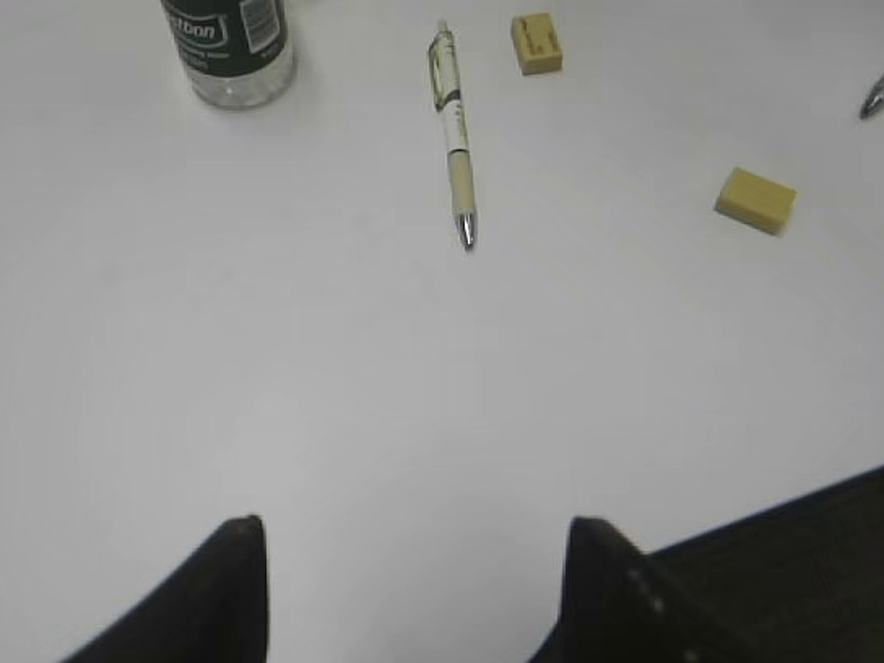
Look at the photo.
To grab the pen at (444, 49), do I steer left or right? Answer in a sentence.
Relative to the gripper, the pen at (444, 49) is on the right.
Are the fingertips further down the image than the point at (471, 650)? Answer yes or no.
No.
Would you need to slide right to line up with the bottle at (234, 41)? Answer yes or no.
no
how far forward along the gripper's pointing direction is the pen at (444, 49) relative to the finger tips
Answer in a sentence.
Depth-wise, along the approach, the pen at (444, 49) lies in front of the fingers by 36.5 centimetres.
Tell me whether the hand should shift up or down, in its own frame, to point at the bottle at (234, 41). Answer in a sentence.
For pointing at the bottle at (234, 41), the required vertical shift in the gripper's frame is up.
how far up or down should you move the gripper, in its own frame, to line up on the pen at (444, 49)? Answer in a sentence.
The up/down move of the end effector in its own frame that lines it up with the pen at (444, 49) is 7.4 centimetres up.
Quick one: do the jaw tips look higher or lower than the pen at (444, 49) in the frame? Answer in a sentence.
In the frame, the jaw tips appear lower than the pen at (444, 49).
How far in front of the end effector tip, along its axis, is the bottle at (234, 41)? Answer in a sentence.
Counting only the direction the gripper points, the bottle at (234, 41) is ahead of the jaw tips by 31.5 centimetres.
